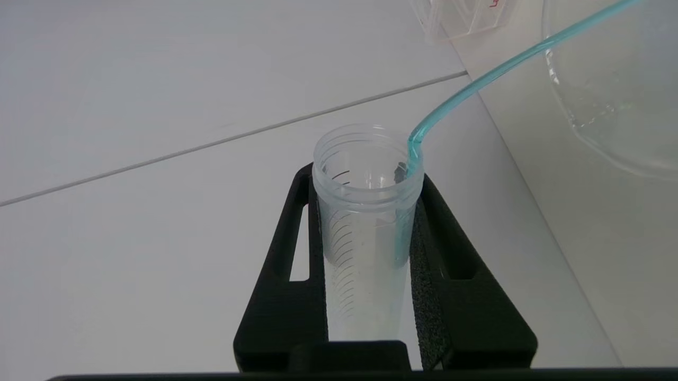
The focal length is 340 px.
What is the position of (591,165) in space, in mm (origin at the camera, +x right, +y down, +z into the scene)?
(211, -19, 279)

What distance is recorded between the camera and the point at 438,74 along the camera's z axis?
0.40 metres

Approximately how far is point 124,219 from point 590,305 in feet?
1.57

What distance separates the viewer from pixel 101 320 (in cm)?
34.5

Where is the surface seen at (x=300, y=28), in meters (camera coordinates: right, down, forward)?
(-0.046, -0.205, 0.437)

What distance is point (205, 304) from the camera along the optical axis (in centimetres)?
34.0

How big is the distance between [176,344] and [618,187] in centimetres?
40.9

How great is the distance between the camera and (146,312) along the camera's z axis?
0.34 metres

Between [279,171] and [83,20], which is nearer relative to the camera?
[279,171]

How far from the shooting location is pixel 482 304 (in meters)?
0.07

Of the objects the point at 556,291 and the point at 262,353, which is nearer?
the point at 262,353

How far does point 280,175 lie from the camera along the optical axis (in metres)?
0.38

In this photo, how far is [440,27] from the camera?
0.29 m

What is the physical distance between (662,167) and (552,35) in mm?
118

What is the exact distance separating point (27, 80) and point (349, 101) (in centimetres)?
43.5

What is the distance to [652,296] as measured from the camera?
258 mm

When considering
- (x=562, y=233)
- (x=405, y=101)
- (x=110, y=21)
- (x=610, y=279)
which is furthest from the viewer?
(x=110, y=21)
